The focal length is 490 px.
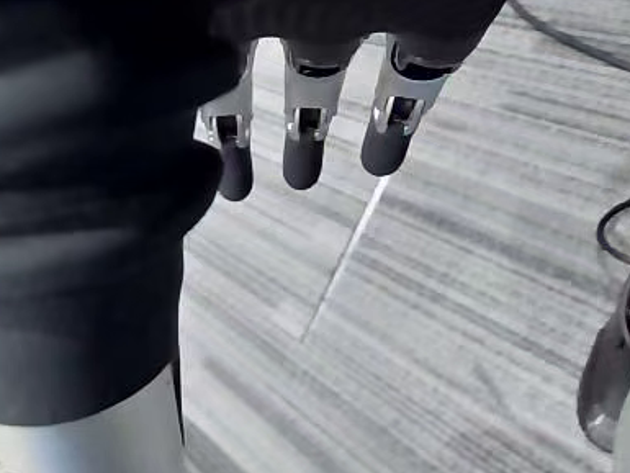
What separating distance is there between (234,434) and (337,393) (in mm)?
173

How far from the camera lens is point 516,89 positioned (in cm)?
51.4

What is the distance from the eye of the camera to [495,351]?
50.5 centimetres

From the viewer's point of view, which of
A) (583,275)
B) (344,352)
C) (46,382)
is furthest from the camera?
(344,352)

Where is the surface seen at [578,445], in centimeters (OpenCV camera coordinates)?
(23.2, 18.6, 46.4)

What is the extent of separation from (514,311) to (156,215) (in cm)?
49.7

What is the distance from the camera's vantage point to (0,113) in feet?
0.137

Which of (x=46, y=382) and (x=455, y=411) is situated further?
(x=455, y=411)

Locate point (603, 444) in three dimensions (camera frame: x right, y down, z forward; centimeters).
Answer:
(24.5, 17.8, 44.8)

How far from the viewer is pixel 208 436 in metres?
0.686

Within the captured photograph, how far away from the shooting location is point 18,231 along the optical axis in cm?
4.8

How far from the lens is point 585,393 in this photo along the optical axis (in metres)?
0.461

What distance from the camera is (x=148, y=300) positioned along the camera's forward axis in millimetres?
60

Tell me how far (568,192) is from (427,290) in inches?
6.41

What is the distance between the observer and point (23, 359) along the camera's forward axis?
53 mm

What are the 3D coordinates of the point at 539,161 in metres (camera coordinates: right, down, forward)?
(0.215, -0.073, 0.499)

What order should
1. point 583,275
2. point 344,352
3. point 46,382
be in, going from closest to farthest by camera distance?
point 46,382 < point 583,275 < point 344,352

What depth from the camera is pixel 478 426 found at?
50.6 cm

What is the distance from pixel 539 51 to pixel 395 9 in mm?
488

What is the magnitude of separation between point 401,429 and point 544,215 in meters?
0.264

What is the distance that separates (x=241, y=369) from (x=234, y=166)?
1.776 feet

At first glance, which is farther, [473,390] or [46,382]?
[473,390]

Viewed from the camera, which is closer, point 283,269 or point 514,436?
point 514,436
